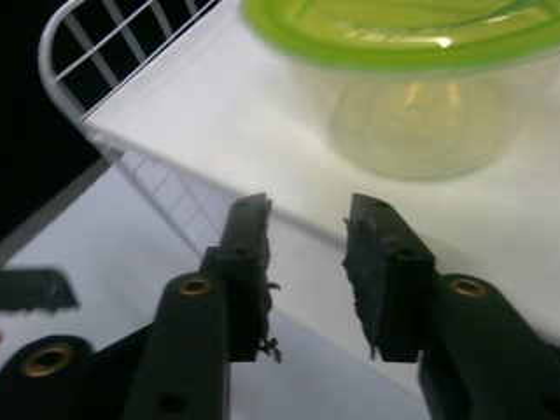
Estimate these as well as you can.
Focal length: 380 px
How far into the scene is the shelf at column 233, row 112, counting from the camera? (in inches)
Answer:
8 inches
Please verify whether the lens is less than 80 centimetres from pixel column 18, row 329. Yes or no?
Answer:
Yes
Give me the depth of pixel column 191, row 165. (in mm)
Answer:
176 millimetres
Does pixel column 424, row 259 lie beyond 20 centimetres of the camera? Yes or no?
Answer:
No
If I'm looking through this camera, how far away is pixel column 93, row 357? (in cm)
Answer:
6 centimetres
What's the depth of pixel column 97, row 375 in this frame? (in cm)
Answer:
6 centimetres
